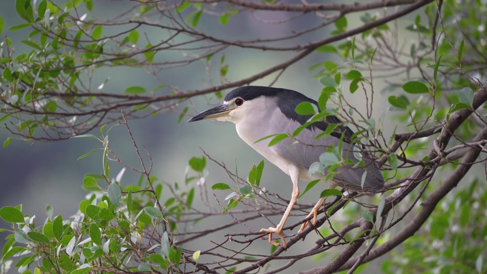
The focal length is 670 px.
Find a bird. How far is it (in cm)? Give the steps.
Position in the image: (288, 152)
Edges: (226, 95), (377, 192)
Span in the image = sqrt((377 - 226)**2 + (192 - 95)**2) = 179 px
True span ~ 32.0 cm
Distance = focal length * true span / span in the image = 670 * 32.0 / 179 = 119.8 cm
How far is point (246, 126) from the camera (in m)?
1.233
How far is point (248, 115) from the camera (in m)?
1.237
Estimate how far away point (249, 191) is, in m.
0.990
